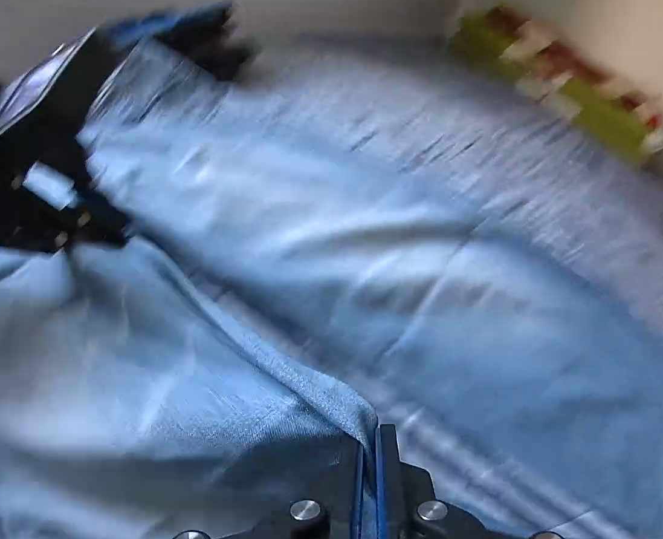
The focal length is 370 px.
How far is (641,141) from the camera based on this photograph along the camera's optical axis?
0.882 metres

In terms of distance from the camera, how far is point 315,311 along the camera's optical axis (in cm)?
24.8

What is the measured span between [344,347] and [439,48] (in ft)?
4.748

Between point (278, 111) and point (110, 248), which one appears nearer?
point (110, 248)

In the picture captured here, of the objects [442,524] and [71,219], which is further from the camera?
[71,219]

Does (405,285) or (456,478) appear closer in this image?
(456,478)

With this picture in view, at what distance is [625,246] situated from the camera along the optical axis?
1.459 feet

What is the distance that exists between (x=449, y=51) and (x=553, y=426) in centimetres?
142.3

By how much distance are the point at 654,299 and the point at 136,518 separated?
59.7cm

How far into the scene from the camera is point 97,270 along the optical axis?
0.239 metres

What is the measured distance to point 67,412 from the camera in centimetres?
17.1

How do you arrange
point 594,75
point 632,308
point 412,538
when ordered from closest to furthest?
point 412,538
point 632,308
point 594,75

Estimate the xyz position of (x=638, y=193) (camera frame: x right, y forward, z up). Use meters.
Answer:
(0.750, 0.693, 0.234)

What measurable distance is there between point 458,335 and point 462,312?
0.023 m

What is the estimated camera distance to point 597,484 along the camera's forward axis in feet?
0.610

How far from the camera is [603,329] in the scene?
0.978 ft

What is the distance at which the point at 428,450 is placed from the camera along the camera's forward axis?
0.187m

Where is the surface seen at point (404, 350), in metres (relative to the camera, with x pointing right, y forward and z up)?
(0.049, 0.241, -0.054)

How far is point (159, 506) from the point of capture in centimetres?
14.8

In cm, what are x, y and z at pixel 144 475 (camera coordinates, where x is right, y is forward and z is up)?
(-10.1, 15.4, -10.0)

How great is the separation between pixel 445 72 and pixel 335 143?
69.8 centimetres

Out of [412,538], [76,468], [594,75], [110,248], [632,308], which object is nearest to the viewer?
[412,538]

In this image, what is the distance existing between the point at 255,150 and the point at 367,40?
928 mm
